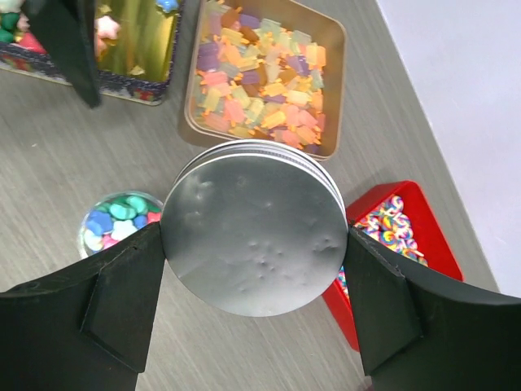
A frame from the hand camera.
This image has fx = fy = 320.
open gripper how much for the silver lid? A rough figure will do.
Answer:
roughly 78 mm
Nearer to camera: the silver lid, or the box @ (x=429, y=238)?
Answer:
It looks like the silver lid is nearer.
